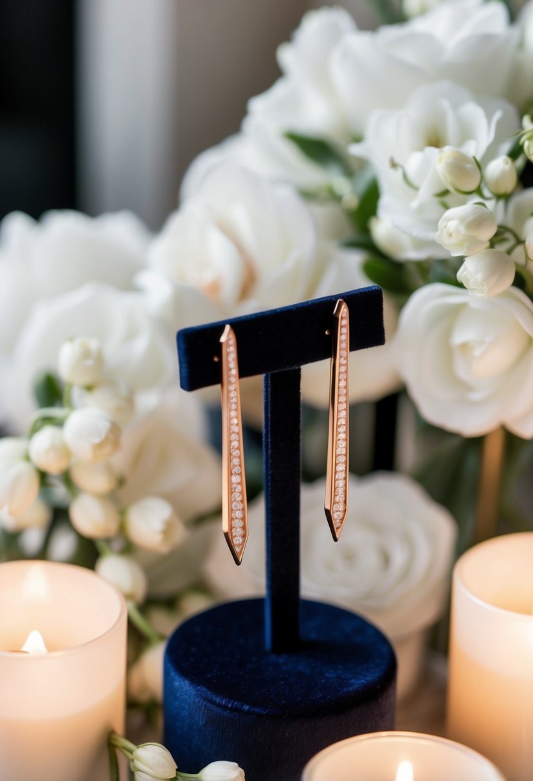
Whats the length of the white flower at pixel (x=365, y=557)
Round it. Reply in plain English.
I'd say 0.07 m.
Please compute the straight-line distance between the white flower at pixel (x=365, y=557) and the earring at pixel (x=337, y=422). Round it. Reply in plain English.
approx 0.10 m
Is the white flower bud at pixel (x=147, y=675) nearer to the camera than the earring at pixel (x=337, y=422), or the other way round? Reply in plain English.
The earring is in front.
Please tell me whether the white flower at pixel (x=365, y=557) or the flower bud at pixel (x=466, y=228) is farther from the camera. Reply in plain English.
The white flower is further.
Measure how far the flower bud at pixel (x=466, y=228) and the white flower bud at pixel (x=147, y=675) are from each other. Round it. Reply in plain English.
They're about 0.16 m apart.
